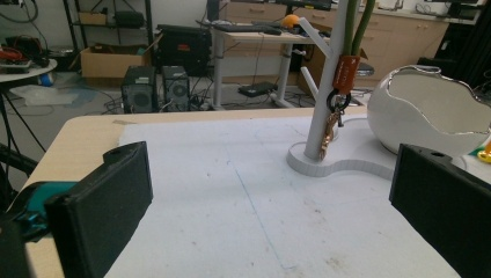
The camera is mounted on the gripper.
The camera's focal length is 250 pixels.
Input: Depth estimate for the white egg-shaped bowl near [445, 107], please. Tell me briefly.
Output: Roughly 34.7 centimetres from the viewpoint.
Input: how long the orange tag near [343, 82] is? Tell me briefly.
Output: Maybe 3.5 centimetres.
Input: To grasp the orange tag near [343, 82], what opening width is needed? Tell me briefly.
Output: 1.8 centimetres
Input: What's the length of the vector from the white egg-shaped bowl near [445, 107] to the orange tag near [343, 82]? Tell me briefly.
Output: Estimated: 20.8 centimetres.
